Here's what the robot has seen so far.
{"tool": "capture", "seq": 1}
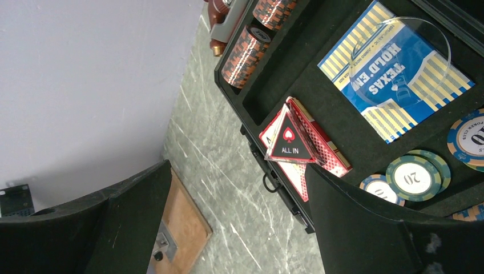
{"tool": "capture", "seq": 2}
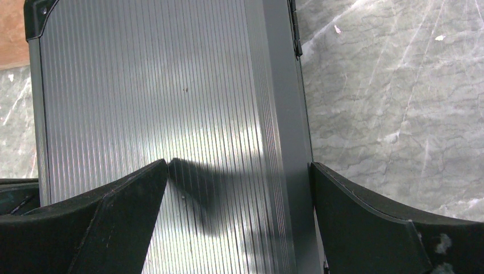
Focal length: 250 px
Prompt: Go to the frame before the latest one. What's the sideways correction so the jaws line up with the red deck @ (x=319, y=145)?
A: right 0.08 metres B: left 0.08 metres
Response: A

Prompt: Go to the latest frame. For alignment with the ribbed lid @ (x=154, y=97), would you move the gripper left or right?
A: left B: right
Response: A

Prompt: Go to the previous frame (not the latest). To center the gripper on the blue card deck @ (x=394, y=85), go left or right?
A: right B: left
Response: A

